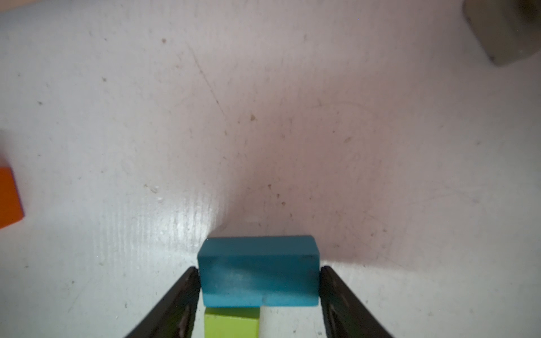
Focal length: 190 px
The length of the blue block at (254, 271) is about 0.058m.
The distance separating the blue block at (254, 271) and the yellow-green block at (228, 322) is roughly 0.034m.
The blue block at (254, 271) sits 0.091m from the camera.
